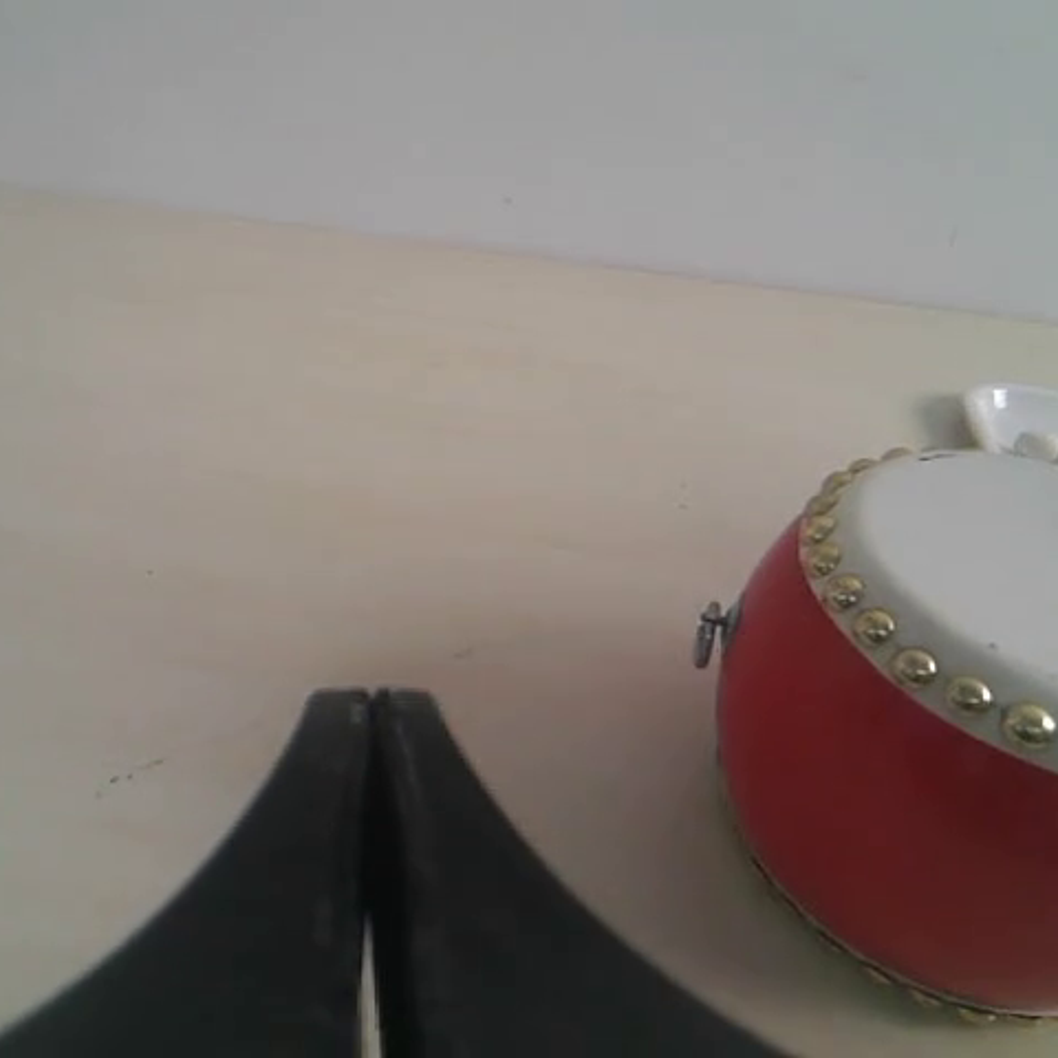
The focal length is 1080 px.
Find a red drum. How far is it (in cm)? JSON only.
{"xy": [900, 673], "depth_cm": 23.9}
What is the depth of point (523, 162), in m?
0.658
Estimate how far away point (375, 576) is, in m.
0.405
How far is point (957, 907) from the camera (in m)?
0.253
